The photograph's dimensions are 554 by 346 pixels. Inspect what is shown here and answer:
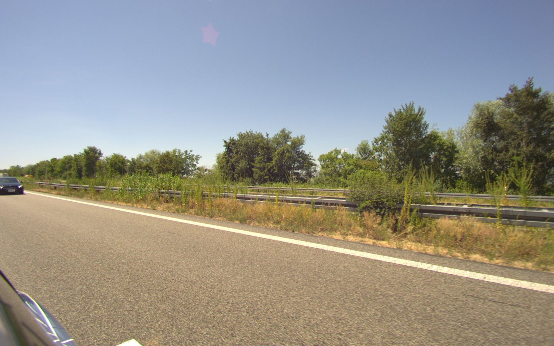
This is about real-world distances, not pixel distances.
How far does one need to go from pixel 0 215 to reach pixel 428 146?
2960 cm

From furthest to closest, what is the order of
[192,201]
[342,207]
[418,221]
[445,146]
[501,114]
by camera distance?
1. [445,146]
2. [501,114]
3. [192,201]
4. [342,207]
5. [418,221]

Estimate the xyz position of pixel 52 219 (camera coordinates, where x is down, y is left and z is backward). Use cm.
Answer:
(161, 771, -1009)

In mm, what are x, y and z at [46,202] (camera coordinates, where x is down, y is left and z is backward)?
(1746, 13445, -17142)

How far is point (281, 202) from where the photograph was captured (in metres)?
9.45

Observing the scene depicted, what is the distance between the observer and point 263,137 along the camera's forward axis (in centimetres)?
4409

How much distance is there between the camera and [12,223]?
945 centimetres

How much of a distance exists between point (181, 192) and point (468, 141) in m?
26.1

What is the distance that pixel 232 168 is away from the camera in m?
46.1

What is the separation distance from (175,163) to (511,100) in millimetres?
51396

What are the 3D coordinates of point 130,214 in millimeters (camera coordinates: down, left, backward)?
(1610, 5603, -11321)

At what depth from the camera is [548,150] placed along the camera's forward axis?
880 inches

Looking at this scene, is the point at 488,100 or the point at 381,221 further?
the point at 488,100

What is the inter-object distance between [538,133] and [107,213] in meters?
30.1

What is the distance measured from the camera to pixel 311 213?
8.86 meters

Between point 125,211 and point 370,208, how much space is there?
9.89 m

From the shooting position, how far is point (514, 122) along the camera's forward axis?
919 inches

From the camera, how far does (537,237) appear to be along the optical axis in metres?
5.14

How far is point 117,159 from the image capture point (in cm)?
7724

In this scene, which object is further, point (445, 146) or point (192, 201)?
point (445, 146)

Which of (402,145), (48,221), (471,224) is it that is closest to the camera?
(471,224)

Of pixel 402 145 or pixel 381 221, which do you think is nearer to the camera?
pixel 381 221

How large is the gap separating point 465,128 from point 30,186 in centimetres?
5024
